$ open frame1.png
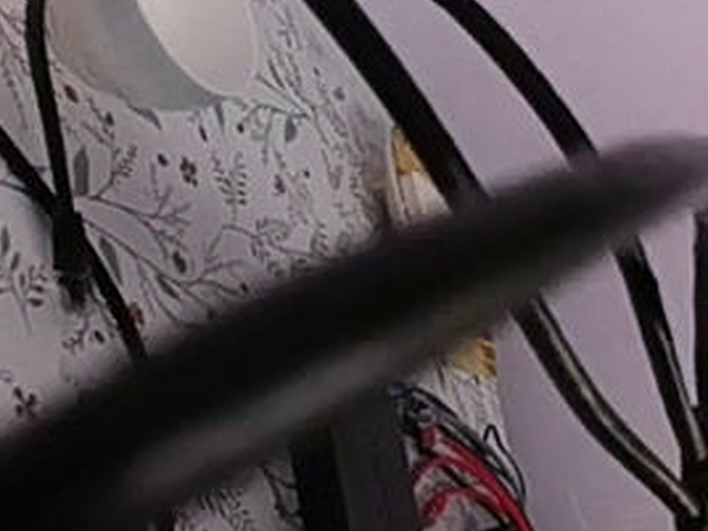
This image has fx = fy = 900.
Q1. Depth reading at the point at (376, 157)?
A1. 77.7 cm.

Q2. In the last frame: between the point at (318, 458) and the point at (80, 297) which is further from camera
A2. I'd go with the point at (318, 458).

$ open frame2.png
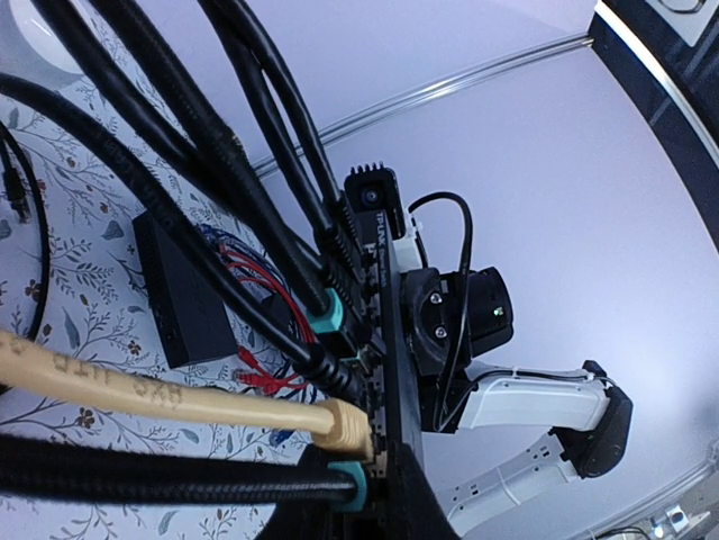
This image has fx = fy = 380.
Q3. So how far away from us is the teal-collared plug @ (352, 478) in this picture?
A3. 6.9 cm, roughly.

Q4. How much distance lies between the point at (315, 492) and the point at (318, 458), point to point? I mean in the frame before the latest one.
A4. ~1.8 cm

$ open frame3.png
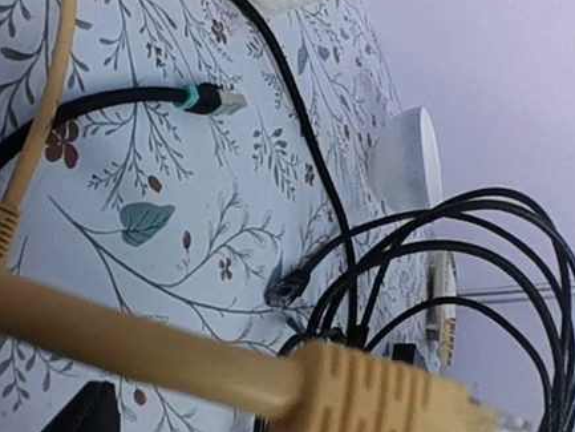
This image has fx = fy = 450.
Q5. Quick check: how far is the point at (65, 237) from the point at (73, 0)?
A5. Best guess: 8.9 cm.

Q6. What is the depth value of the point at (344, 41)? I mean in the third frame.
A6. About 44.1 cm from the camera.

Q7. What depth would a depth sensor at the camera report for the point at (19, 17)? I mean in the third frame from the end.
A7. It's about 37.1 cm away.

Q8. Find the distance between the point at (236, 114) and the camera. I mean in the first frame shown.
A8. It's roughly 54.7 cm from the lens.

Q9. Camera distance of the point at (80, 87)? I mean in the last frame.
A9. Roughly 14.8 cm from the viewpoint.

